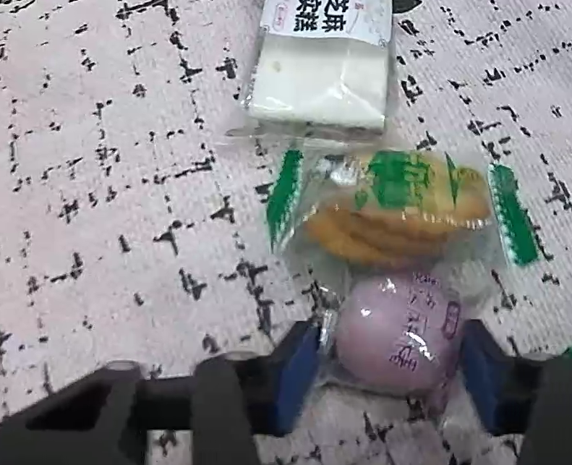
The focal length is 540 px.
Prompt: Please tell me the depth of the biscuit packet at <396, 207> as seen from the camera. No need to be exact.
Response: Approximately 153 millimetres

Prompt: Looking at this photo, what's the depth of the black-flecked tablecloth at <35, 157>? No need to be exact.
Response: Approximately 204 millimetres

Prompt: How far is the black-flecked tablecloth at <35, 157> located from the spot at pixel <24, 42>? No need to be exact.
Response: Approximately 62 millimetres

Prompt: Can you tell how far the spot at pixel <510, 97> is from the camera? No need to be exact.
Response: Approximately 204 millimetres

Prompt: Which one is more distant from the lens: the spot at pixel <71, 64> or the spot at pixel <368, 368>?
Response: The spot at pixel <71, 64>

Prompt: Could you estimate how far the spot at pixel <32, 226> is from the camera? No need to be exact.
Response: Approximately 194 millimetres

